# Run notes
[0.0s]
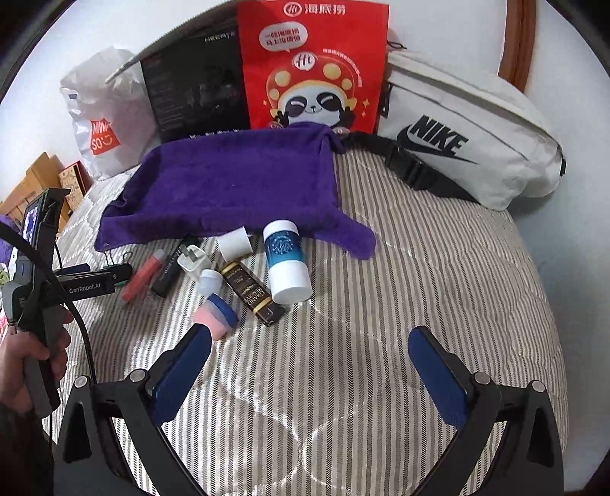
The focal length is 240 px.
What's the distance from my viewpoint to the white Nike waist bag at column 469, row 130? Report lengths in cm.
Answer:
around 24.0 centimeters
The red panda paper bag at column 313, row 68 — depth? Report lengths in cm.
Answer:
around 28.0 centimeters
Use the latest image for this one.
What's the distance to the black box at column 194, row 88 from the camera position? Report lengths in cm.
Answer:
around 30.5 centimeters
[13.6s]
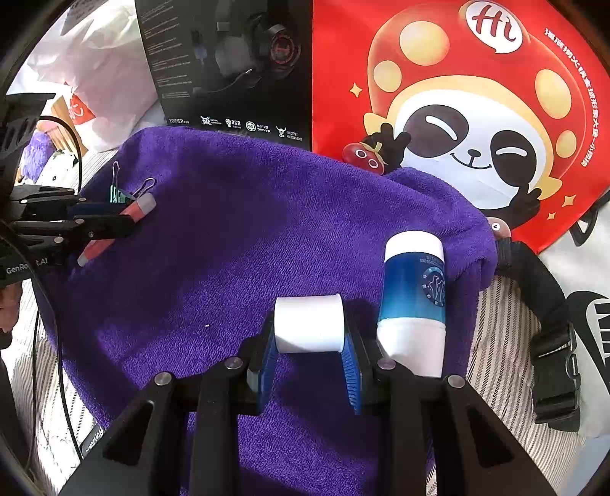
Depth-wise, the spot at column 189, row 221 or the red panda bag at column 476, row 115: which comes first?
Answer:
the red panda bag at column 476, row 115
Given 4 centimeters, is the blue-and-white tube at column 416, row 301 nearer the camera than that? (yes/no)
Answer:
no
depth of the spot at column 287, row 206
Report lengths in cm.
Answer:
around 15.9 centimeters
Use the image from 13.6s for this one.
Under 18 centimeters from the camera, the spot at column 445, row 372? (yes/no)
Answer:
yes
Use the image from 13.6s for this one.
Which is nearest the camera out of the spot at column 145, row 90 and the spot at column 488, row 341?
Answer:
the spot at column 488, row 341
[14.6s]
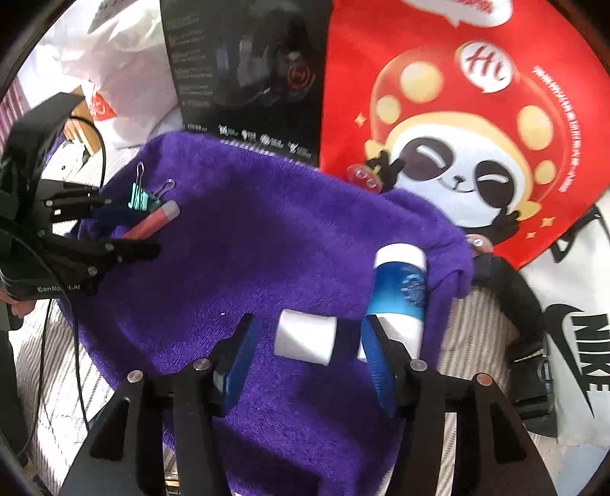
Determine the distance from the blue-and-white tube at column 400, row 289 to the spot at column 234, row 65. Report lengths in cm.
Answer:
around 23.8 centimeters
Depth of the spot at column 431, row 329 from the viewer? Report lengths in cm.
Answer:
around 12.3 centimeters
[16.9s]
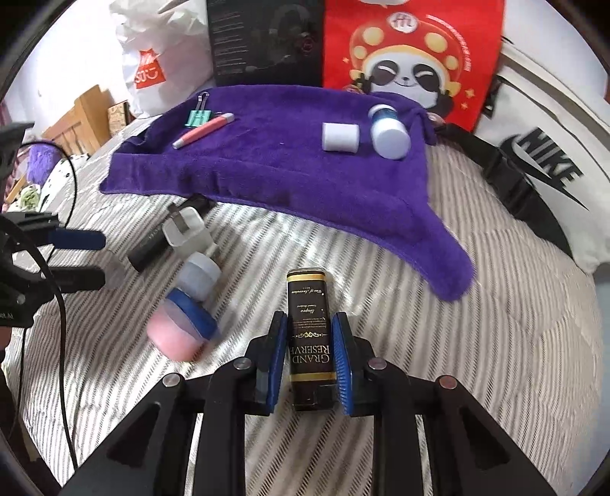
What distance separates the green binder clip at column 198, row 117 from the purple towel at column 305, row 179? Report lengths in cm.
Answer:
around 24.1 centimeters
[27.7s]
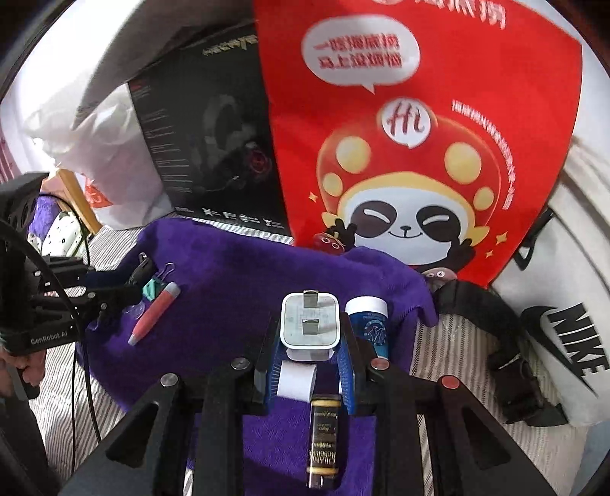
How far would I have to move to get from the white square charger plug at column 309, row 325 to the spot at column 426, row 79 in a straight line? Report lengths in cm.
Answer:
around 15.4 centimeters
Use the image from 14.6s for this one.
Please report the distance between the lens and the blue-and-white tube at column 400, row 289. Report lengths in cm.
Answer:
around 12.7 centimeters
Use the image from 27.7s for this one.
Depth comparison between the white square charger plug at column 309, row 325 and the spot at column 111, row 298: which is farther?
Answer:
the spot at column 111, row 298
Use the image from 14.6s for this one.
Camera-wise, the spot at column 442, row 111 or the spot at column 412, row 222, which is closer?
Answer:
the spot at column 442, row 111
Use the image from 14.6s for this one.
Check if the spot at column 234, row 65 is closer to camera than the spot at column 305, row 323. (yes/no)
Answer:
no
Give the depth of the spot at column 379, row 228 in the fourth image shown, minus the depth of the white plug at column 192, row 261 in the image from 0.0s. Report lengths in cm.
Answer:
-6.9 centimeters
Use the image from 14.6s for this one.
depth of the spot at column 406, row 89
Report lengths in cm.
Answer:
around 11.0 centimeters
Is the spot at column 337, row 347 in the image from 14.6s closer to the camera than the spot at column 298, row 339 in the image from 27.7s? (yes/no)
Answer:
no
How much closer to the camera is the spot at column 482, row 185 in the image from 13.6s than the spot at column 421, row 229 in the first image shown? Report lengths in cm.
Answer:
14.7 centimeters
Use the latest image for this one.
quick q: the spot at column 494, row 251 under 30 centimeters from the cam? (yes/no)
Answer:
yes
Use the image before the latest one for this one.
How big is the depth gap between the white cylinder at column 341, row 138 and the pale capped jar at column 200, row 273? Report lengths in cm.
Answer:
around 6.8 centimeters
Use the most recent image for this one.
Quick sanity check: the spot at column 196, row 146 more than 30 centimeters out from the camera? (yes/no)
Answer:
no
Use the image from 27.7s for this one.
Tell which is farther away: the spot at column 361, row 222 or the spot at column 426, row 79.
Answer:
the spot at column 361, row 222
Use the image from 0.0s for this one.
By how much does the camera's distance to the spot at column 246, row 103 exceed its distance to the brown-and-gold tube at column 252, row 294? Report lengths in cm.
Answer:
around 13.5 centimeters
